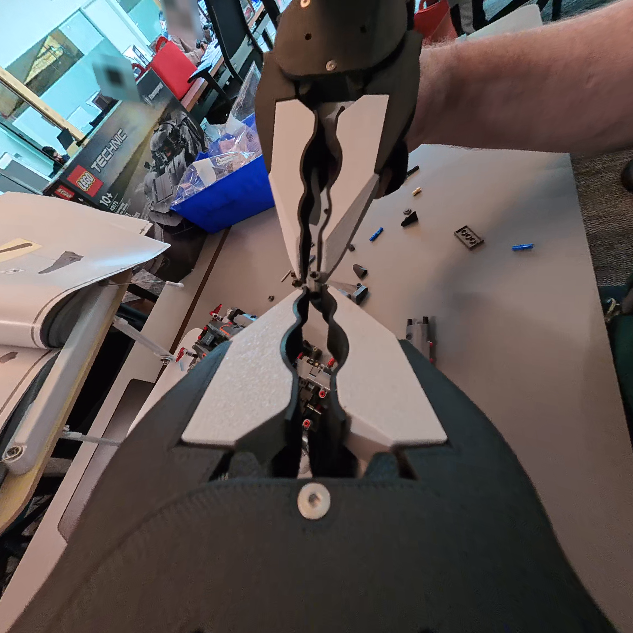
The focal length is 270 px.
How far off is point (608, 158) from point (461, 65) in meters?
1.32

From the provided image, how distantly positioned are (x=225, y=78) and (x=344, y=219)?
2738 mm

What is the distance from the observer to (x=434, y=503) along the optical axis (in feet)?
0.16

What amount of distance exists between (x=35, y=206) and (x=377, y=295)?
0.51m

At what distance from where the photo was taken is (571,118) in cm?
22.2

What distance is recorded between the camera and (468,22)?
1.39 m

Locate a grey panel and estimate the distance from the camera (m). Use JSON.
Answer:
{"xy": [419, 334], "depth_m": 0.265}

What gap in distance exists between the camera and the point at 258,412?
0.229 feet

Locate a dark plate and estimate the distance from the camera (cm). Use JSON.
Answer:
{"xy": [468, 237], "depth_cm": 29.9}

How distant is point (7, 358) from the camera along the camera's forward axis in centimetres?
25.8

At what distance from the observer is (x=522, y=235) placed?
0.27 meters

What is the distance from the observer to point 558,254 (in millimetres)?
247

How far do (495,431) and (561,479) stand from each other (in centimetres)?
19.1

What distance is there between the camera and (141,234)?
15.98 inches

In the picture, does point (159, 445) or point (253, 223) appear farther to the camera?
point (253, 223)

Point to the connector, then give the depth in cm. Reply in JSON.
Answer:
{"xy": [313, 276], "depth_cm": 15.2}

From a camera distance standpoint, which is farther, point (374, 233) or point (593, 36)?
point (374, 233)

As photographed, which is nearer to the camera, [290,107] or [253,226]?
[290,107]

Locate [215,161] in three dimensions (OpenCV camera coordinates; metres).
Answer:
(-0.191, -0.294, 0.504)

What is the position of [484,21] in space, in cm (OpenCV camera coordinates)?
(86.9, -152.5, 137.4)

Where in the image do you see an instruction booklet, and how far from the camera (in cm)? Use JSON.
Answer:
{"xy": [68, 253], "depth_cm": 34.3}

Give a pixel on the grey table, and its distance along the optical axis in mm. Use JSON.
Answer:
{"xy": [497, 342], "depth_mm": 241}
